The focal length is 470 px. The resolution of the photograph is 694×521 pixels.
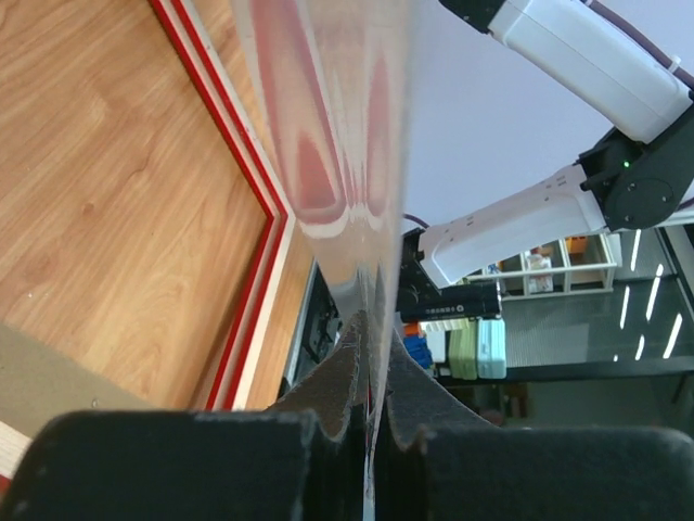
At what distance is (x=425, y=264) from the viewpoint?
53.6 cm

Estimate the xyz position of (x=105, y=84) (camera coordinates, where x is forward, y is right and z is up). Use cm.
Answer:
(31.5, -15.7, 11.5)

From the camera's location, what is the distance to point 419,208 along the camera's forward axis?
0.922 metres

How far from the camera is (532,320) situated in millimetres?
4121

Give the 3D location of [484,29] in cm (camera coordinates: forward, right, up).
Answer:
(37.4, 11.2, 18.7)

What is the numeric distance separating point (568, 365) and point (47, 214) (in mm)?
4250

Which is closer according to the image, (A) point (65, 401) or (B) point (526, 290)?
(A) point (65, 401)

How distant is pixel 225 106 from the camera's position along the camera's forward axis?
0.431m

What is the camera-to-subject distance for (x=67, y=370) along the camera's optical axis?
0.842ft

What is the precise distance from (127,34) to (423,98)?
49.6cm

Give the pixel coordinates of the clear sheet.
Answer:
(341,109)

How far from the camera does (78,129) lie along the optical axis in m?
0.291

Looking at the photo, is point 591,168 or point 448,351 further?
point 448,351

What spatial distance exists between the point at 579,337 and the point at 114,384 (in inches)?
168.17

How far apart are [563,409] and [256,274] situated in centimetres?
423.8

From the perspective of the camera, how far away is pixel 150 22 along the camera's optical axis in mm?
364

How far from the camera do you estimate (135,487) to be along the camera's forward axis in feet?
0.103

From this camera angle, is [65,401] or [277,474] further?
[65,401]
